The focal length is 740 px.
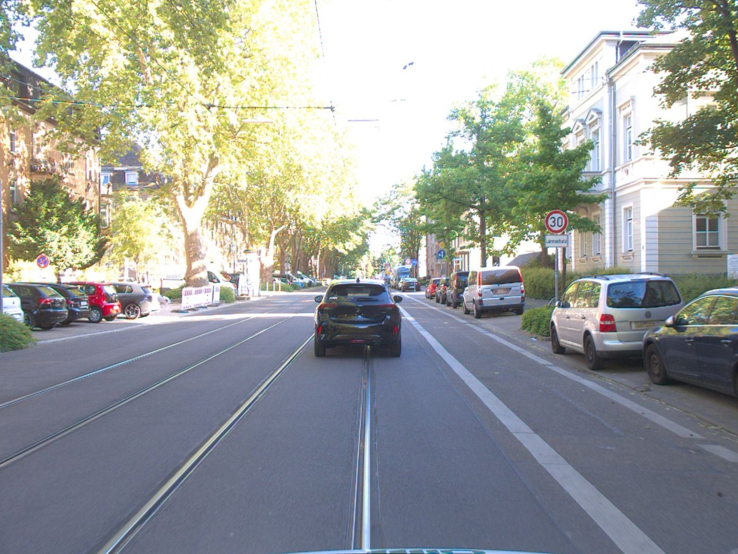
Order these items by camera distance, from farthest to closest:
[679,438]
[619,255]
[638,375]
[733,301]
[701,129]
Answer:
[619,255], [701,129], [638,375], [733,301], [679,438]

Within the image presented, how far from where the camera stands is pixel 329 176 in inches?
2866

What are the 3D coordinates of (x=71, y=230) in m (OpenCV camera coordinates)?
(-18.28, -2.74, 46.16)

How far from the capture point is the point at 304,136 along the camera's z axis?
4921 centimetres

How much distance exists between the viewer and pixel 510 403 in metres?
9.47

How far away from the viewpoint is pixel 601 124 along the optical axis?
34102mm

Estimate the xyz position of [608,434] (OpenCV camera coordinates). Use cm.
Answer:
(251, 157, 775)

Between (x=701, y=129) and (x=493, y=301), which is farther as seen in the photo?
(x=493, y=301)

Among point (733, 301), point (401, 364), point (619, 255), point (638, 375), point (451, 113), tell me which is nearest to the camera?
point (733, 301)

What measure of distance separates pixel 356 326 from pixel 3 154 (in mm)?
40164

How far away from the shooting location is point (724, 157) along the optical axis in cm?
2469

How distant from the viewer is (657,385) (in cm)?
1137

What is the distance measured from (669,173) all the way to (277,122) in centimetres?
2433

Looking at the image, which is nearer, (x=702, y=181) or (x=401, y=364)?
(x=401, y=364)

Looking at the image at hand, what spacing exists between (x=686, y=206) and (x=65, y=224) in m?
35.3

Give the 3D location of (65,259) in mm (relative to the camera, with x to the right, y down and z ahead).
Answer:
(-18280, -1001, 45401)

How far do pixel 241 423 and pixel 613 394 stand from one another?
214 inches

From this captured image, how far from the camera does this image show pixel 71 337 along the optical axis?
21420 mm

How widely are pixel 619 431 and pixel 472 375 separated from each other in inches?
168

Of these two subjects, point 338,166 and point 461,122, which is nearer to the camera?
point 461,122

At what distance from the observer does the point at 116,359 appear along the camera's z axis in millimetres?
14683

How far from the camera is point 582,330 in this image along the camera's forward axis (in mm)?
14131

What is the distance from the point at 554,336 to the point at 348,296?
527 centimetres
